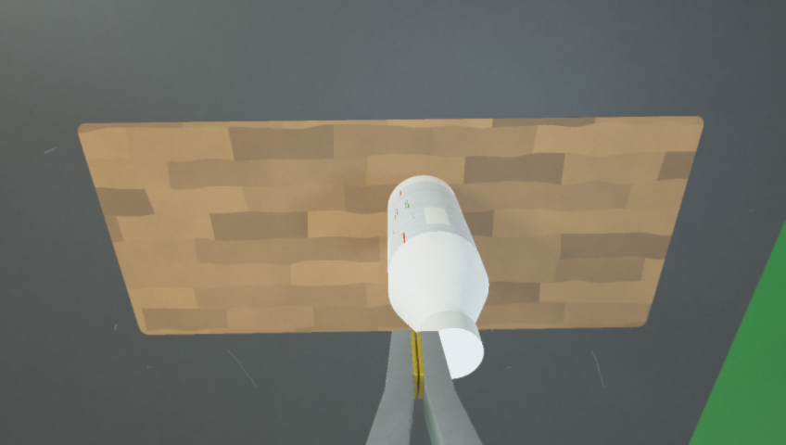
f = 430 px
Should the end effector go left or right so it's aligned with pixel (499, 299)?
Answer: right
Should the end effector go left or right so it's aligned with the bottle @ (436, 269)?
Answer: right
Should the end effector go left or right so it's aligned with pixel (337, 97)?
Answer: left
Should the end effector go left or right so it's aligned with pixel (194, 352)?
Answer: left
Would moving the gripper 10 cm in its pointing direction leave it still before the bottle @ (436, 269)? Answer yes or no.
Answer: no
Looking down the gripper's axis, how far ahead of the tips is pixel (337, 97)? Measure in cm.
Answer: 21.7
